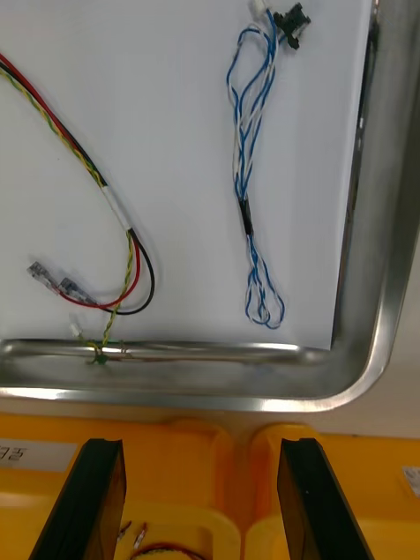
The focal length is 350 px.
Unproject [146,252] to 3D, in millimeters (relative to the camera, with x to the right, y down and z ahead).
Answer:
(-35, -15, 188)

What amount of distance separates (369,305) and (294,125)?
91mm

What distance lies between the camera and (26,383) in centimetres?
20.2

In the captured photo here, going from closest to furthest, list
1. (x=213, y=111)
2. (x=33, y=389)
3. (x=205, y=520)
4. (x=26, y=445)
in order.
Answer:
1. (x=213, y=111)
2. (x=205, y=520)
3. (x=33, y=389)
4. (x=26, y=445)

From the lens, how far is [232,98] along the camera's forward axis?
0.504 ft

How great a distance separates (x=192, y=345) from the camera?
209 mm

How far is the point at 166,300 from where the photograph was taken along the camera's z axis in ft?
0.653

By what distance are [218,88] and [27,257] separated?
0.446 ft

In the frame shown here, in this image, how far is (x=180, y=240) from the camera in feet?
0.601

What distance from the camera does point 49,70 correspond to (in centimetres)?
15.4

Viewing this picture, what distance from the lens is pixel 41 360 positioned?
0.213 m

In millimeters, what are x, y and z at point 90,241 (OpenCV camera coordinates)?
(-65, -21, 187)

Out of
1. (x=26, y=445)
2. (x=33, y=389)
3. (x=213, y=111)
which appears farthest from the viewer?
(x=26, y=445)

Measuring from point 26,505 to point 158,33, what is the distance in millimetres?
244

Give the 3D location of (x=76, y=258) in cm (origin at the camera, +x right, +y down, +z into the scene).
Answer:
(-7.5, -1.2, 19.2)

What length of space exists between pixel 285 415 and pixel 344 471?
0.046 metres

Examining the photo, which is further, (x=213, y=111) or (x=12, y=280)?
(x=12, y=280)

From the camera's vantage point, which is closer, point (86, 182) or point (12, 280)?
point (86, 182)

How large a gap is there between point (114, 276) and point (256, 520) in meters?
0.154

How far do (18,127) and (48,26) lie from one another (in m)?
0.046

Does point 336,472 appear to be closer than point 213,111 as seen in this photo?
No

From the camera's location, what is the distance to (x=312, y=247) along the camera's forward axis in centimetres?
17.9

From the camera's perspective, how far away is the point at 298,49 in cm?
14.5
